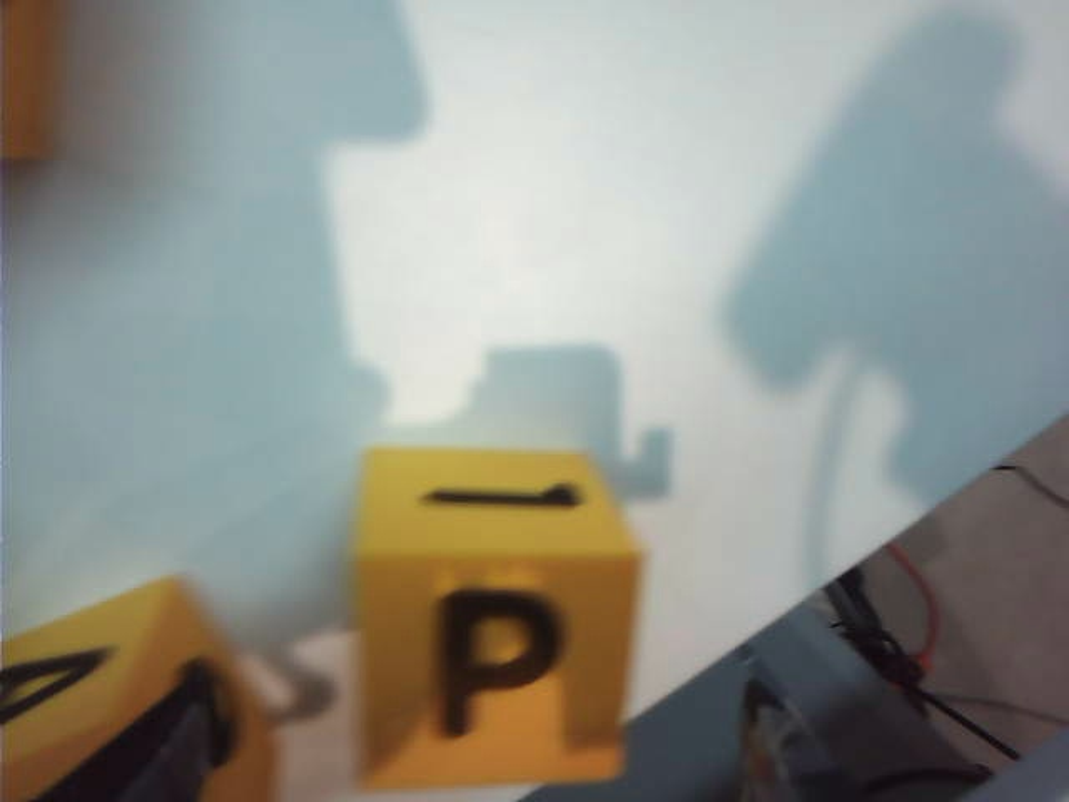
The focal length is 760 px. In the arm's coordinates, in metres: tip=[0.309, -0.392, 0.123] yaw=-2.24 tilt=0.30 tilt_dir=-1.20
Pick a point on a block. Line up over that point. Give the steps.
Block: pixel (495, 558)
Where the gripper would land: (462, 574)
Offset right in the picture ≈ 0.006 m
Offset up in the picture ≈ 0.002 m
Picture right, in the arm's axes = (cos(yaw), sin(yaw)) = (cos(-2.24), sin(-2.24)) = (-0.620, -0.784)
Picture up, in the arm's axes = (-sin(yaw), cos(yaw)) = (0.784, -0.620)
Move = offset right · picture right + offset up · picture up = 0.006 · (-0.620, -0.784) + 0.002 · (0.784, -0.620) = (-0.002, -0.006) m
Goal = tip + move = (0.309, -0.392) + (-0.002, -0.006) = (0.307, -0.398) m
Distance to move = √((-0.002)² + (-0.006)²) = 0.006 m
Lined up before moving (within 0.02 m)? 0.006 < 0.02, so yes
